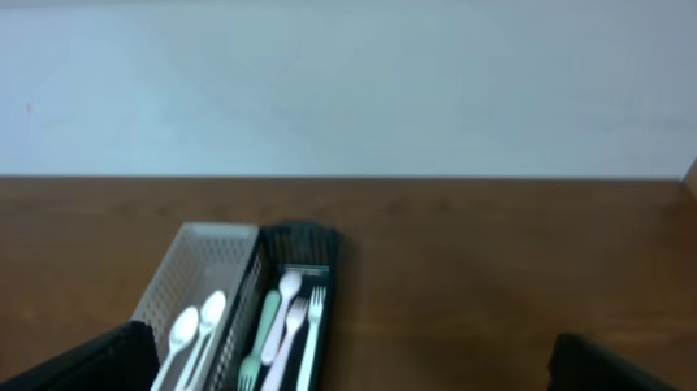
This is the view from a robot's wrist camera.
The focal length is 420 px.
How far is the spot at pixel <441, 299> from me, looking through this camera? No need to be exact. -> 63 centimeters, roughly.
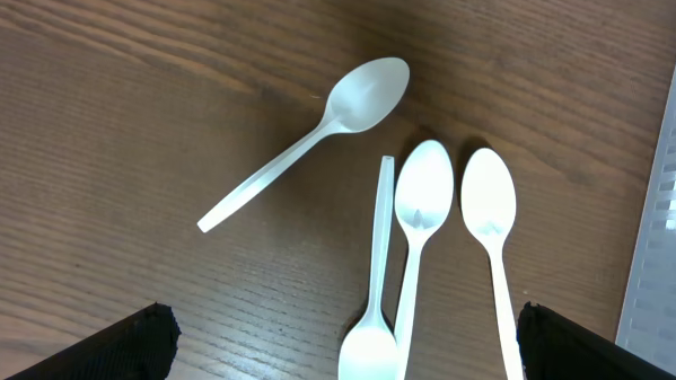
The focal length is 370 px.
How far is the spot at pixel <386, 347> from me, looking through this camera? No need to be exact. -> 23 centimeters, roughly.
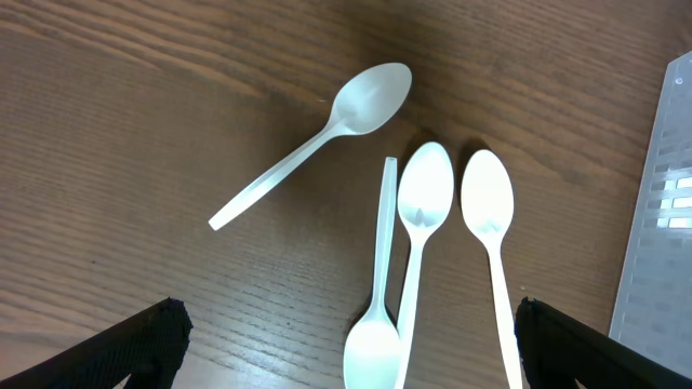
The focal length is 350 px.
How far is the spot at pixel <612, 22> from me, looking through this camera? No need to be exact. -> 27 centimeters, roughly.
